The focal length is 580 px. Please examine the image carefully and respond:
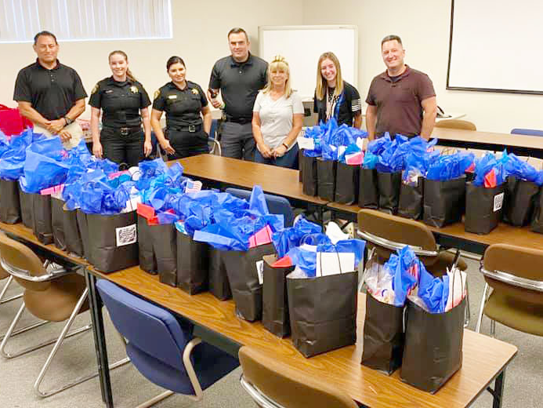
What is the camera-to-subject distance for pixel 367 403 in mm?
1456

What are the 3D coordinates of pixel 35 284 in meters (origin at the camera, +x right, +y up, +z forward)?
(-1.06, -0.36, 2.67)

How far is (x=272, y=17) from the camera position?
24.3ft

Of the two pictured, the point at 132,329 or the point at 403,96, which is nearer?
the point at 132,329

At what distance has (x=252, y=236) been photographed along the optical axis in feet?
5.93

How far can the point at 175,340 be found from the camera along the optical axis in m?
1.87

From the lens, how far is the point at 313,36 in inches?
277

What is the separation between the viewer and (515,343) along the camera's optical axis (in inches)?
119

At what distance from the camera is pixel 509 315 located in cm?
245

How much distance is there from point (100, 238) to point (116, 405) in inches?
34.0

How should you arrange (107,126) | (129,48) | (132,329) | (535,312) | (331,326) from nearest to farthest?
1. (331,326)
2. (132,329)
3. (535,312)
4. (107,126)
5. (129,48)

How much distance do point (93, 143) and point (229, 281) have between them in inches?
133

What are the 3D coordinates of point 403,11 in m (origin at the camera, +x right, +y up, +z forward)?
(1.59, 2.31, 6.88)

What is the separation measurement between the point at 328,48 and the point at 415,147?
14.9ft

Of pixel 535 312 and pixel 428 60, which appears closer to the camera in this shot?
pixel 535 312

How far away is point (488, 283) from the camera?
8.12 ft

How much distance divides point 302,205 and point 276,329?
1.60m

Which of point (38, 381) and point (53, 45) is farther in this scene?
point (53, 45)

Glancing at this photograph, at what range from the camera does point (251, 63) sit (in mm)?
4985

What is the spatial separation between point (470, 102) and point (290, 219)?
4232 millimetres

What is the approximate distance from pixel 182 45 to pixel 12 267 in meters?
4.36

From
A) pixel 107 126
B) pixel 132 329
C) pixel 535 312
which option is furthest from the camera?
pixel 107 126

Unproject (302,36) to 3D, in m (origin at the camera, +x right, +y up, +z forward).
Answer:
(0.37, 2.03, 7.03)
